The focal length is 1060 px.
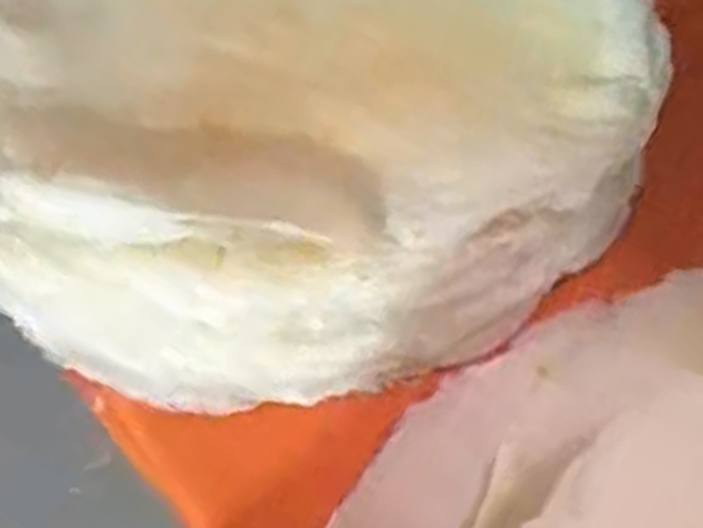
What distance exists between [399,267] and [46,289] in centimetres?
16.8

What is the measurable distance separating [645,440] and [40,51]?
352 mm

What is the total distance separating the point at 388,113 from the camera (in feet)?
1.77

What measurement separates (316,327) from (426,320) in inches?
1.89

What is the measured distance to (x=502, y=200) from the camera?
44.7cm

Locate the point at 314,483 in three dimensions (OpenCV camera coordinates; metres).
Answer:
(-0.016, 0.096, 0.482)

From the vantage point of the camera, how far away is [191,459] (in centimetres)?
48.6

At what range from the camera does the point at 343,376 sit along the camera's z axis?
486 mm

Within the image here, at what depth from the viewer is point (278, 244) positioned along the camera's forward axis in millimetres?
432

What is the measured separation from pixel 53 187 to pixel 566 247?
23.3 cm

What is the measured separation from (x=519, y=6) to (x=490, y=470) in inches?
9.64

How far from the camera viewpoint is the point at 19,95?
525 mm

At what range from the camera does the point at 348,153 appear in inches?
20.08

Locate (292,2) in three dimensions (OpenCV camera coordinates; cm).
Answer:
(-3.2, -14.5, 57.9)

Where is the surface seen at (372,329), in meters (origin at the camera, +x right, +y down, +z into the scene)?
(0.009, 0.027, 0.465)

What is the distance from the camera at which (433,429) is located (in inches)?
18.54

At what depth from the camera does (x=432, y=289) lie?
1.472 ft
